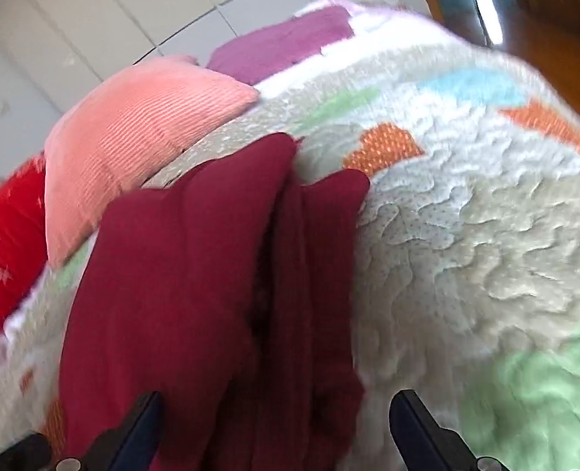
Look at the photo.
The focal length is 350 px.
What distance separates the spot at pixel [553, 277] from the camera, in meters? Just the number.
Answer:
0.110
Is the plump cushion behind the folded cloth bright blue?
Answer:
No, that cushion is a salmon pink colour.
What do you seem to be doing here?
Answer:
Folding or handling a cloth item on a bed
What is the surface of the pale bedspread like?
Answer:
It is quilted with wavy, puckered stitching and has patches of colour.
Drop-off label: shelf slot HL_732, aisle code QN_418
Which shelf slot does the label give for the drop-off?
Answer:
HL_732
